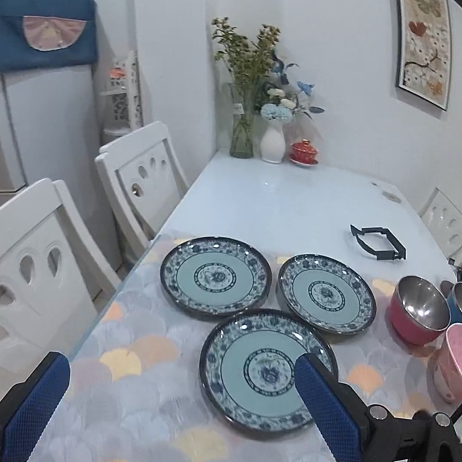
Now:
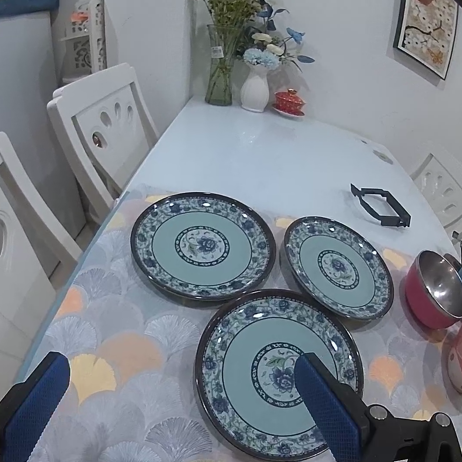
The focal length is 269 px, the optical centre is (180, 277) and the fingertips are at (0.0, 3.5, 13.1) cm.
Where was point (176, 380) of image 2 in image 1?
[186, 369]
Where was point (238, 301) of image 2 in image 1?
[237, 316]
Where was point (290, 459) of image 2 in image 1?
[269, 434]
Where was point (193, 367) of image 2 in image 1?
[199, 360]
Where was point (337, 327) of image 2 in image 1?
[318, 339]
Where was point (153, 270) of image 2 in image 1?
[176, 293]
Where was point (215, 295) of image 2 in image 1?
[221, 312]
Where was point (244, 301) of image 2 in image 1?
[242, 316]
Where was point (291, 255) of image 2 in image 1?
[285, 284]
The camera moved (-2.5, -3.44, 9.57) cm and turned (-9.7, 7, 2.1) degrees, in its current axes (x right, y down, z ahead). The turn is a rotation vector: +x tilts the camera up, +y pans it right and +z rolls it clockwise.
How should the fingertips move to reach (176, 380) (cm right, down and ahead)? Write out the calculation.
Same point in image 1: (186, 369)
Lens distortion: small
Without the rotation = (186, 369) rotated by (9.7, -7, -2.1) degrees = (156, 321)
Shift in y = 321 - 380 = -59 px
Pixels from centre = 321 - 277 = 44 px
Depth = (focal length * move down - pixels from centre * move ahead) / shift = (269 * (-3.44) - 44 * 9.57) / (-59) = (-925.36 - 421.08) / (-59) = -1346.44 / (-59) = 22.8 cm
Right of the camera ≈ -0.3 cm
Down from the camera ≈ 9.3 cm
From the fingertips = (right, down, depth) - fingertips = (-0.3, 9.3, 22.8) - (0.0, 3.5, 13.1) = (-0.3, 5.8, 9.7) cm
Would the fingertips close on that exact spot? no
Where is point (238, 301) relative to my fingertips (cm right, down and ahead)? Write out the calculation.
Same point in image 1: (237, 316)
Lens distortion: small
Without the rotation = (237, 316) rotated by (9.7, -7, -2.1) degrees = (203, 268)
Shift in x = 203 - 238 = -35 px
Pixels from centre = 203 - 180 = 23 px
Depth = (focal length * move right - pixels from centre * move ahead) / shift = (269 * (-2.5) - 23 * 9.57) / (-35) = (-672.5 - 220.11) / (-35) = -892.61 / (-35) = 25.5 cm
Right of the camera ≈ 5.7 cm
Down from the camera ≈ 2.4 cm
From the fingertips = (right, down, depth) - fingertips = (5.7, 2.4, 25.5) - (0.0, 3.5, 13.1) = (5.7, -1.1, 12.4) cm
Would the fingertips close on that exact spot? no
